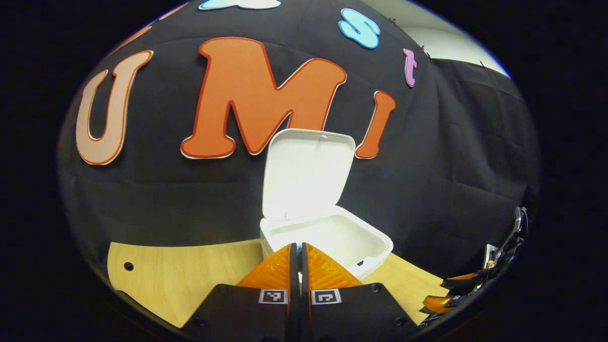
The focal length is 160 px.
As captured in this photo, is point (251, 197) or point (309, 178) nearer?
point (309, 178)

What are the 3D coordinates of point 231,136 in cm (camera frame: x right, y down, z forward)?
(-16.1, -8.7, 32.6)

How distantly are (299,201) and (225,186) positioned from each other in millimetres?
207

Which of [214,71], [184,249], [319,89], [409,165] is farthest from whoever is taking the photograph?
[409,165]

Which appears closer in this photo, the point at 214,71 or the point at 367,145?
the point at 214,71

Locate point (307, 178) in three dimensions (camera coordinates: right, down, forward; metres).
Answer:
(0.007, 0.016, 0.317)

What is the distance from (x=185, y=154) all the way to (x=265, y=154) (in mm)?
199

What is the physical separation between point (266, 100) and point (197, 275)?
0.647m

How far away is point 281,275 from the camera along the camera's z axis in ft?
0.276

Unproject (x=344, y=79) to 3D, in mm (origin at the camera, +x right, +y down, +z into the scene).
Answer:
(115, -288, 373)

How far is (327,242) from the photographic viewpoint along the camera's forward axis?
1.320 feet

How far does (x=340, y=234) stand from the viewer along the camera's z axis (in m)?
0.374

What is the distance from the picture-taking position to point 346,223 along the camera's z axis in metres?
0.361

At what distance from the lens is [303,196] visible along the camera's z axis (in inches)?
13.16

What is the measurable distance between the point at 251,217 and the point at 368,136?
1.709 ft

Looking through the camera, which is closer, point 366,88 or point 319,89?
point 319,89

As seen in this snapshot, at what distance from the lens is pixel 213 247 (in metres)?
0.493

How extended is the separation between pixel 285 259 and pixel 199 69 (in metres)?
0.375

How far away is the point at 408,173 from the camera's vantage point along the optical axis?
2.302 feet

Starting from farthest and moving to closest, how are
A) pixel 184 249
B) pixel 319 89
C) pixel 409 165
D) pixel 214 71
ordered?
pixel 409 165 → pixel 184 249 → pixel 319 89 → pixel 214 71

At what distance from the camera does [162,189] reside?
289 millimetres

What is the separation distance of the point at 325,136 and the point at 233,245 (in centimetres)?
57.7

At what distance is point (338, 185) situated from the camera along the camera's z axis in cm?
37.3
